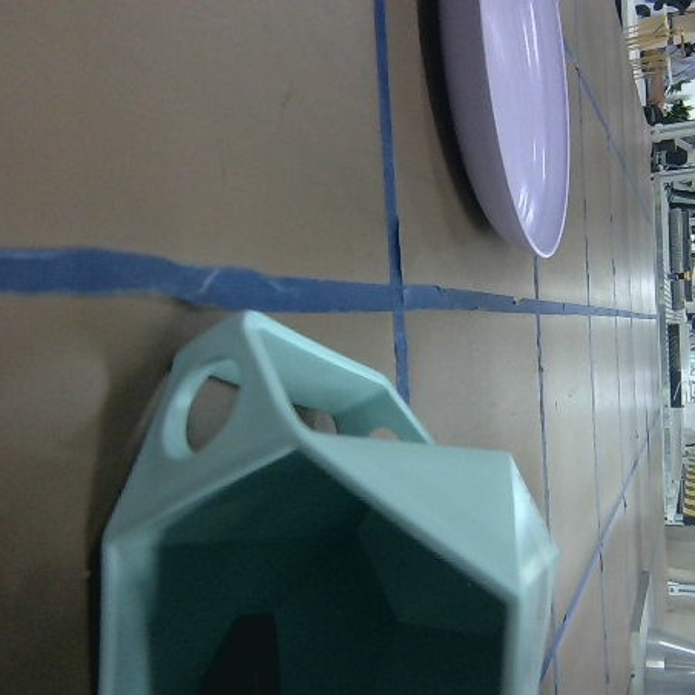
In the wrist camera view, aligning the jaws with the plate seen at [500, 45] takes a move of 0.9 inches right and 8.5 inches up.
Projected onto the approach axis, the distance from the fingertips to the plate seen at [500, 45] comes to 11.0 inches.
